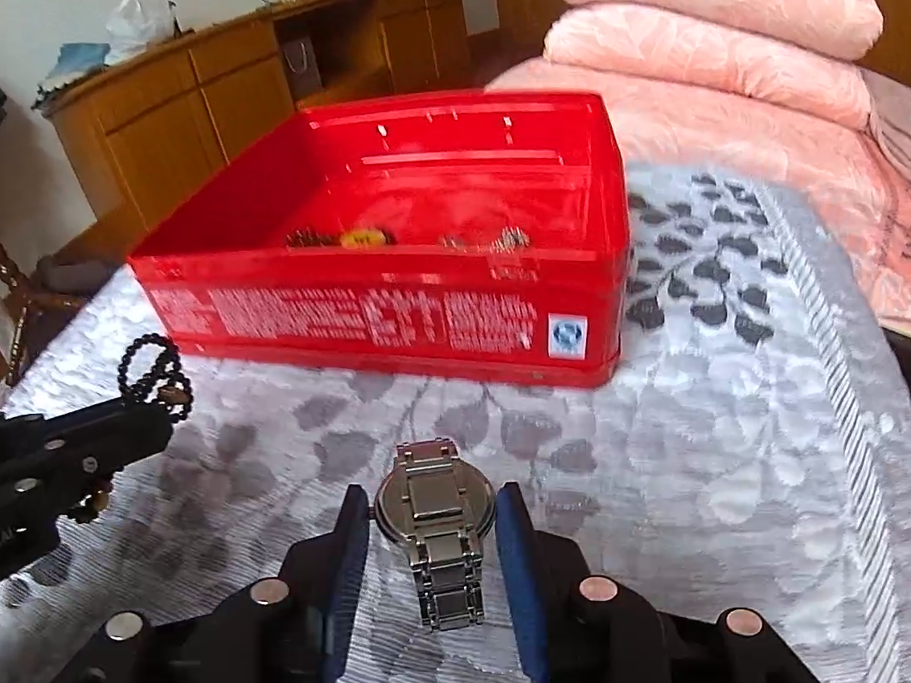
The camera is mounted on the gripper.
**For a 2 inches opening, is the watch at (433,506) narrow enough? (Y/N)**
Y

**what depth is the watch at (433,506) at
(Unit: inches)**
4.5 inches

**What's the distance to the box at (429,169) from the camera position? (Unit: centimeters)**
38.1 centimeters

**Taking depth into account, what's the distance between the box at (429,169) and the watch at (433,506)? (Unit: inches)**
13.1 inches

